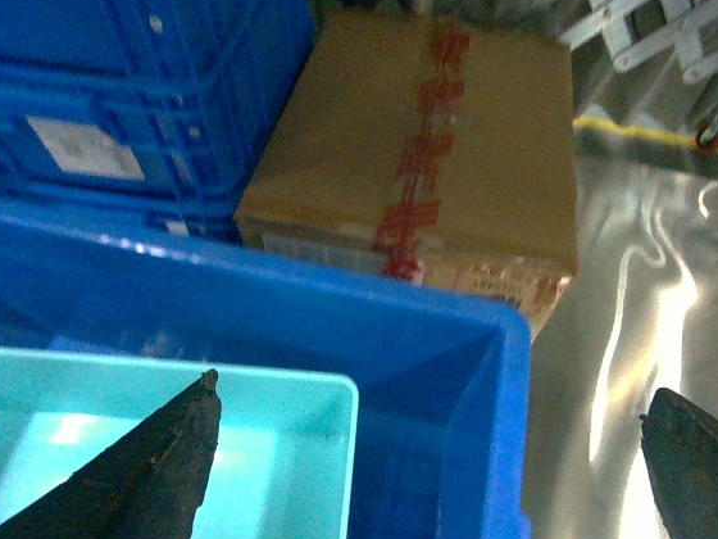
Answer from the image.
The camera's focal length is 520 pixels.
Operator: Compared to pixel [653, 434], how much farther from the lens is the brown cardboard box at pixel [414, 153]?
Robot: 0.544 metres
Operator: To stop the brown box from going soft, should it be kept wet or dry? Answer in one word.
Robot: Dry
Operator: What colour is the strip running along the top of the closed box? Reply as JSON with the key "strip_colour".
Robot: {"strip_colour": "red"}
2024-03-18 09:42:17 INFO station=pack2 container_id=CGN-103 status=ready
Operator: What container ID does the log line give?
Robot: The container ID in the log line is CGN-103.
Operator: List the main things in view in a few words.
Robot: Cardboard box, blue containers, pale green tray, shiny metal surface, black gripper fingers
